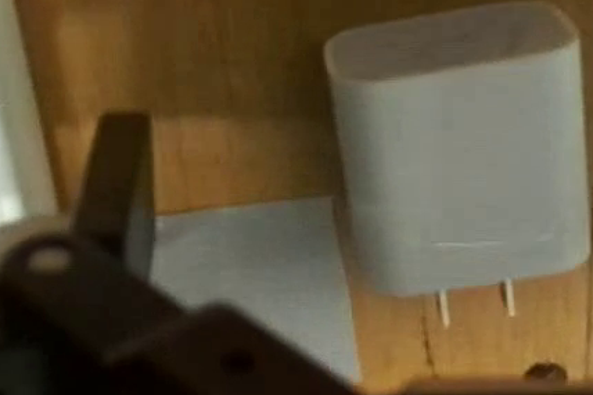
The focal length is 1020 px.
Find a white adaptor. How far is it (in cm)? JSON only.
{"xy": [459, 85], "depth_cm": 16.3}
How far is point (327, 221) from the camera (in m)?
0.203
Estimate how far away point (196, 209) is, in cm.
20.2
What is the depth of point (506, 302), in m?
0.211
